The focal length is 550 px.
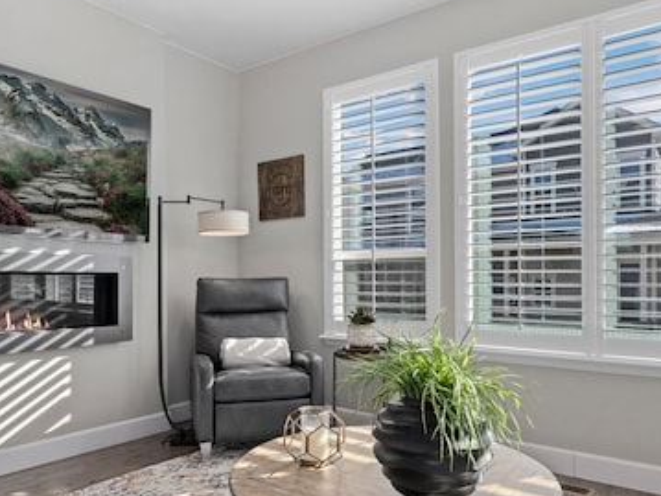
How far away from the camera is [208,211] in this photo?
13.6 feet

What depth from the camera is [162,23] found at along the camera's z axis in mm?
3839

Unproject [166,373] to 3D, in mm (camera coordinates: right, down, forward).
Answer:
(-1209, 927, 3959)

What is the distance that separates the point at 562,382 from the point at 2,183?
3.30 metres

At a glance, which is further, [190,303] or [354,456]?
[190,303]

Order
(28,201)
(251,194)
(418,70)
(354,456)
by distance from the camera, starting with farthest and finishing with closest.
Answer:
(251,194) > (418,70) > (28,201) > (354,456)

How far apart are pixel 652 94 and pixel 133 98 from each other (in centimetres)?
314

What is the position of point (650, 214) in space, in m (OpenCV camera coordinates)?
(1.62, -0.16, 2.84)

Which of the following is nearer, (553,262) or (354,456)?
(354,456)

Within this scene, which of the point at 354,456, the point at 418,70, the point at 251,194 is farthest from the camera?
the point at 251,194

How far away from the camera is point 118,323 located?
3562 mm

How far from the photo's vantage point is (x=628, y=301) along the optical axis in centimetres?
289

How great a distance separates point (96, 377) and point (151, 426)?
0.57 meters

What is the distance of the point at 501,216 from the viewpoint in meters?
3.32

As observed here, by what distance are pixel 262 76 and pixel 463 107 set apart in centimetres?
183

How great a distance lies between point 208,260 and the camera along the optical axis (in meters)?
4.36

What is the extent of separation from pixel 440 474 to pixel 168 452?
2.41m

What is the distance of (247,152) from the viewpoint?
4.63m

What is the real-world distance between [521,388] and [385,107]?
80.3 inches

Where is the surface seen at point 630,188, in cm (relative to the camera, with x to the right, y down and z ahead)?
(155, -30, 290)

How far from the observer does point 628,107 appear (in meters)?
2.93

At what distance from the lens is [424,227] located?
3624mm
